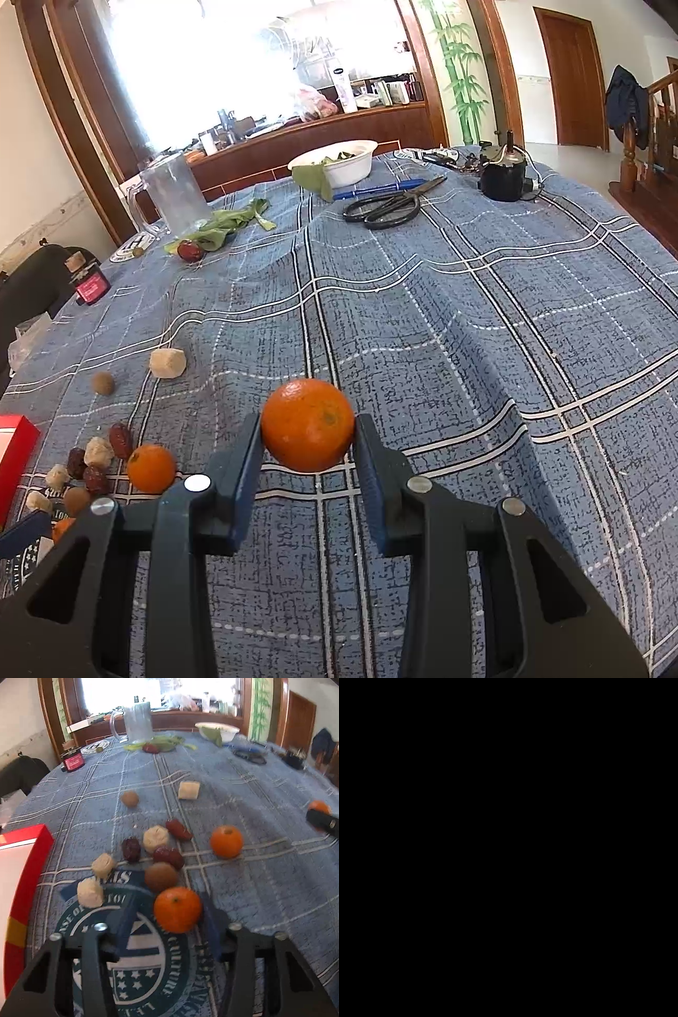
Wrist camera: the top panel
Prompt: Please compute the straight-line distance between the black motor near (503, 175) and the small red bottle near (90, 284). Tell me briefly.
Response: Estimated: 24.4 inches.

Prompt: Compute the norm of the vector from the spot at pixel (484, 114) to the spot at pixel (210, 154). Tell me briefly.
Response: Straight line: 37.1 inches.

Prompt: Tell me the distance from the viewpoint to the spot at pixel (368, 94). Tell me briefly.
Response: 30.1 inches or so.

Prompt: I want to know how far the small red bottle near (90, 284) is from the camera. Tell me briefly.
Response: Roughly 16.1 inches from the viewpoint.

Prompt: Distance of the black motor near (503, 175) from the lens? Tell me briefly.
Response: About 11.8 inches from the camera.

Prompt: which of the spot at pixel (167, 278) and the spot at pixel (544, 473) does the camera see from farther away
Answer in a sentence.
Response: That would be the spot at pixel (167, 278).

